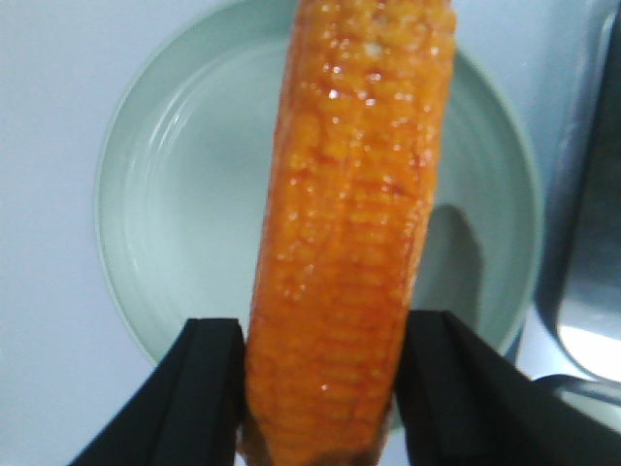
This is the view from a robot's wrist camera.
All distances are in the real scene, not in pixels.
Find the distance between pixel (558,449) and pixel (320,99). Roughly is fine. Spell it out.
three inches
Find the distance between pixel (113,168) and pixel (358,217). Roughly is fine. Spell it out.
seven inches
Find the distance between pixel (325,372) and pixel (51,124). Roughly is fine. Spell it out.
ten inches
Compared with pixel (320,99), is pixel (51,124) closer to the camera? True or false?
false
